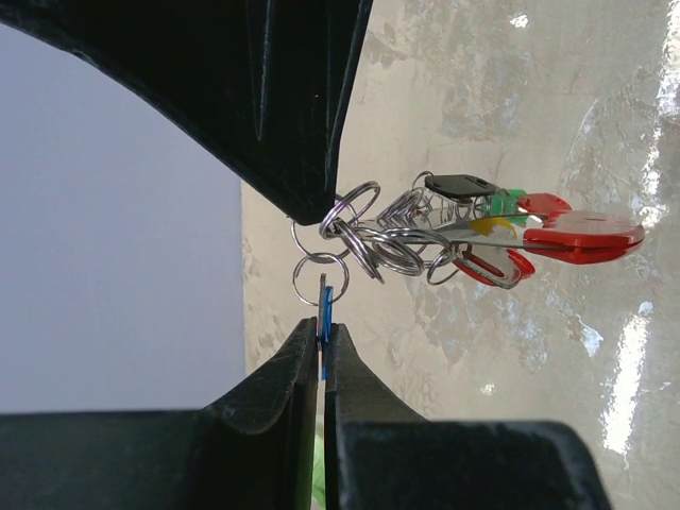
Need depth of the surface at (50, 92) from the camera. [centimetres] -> 52.6 centimetres
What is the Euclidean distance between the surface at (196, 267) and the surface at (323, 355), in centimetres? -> 62.8 centimetres
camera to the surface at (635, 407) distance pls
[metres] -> 0.314 metres
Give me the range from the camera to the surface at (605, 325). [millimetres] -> 324 millimetres
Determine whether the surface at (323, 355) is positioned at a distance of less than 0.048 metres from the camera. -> no
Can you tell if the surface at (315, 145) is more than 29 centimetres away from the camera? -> no
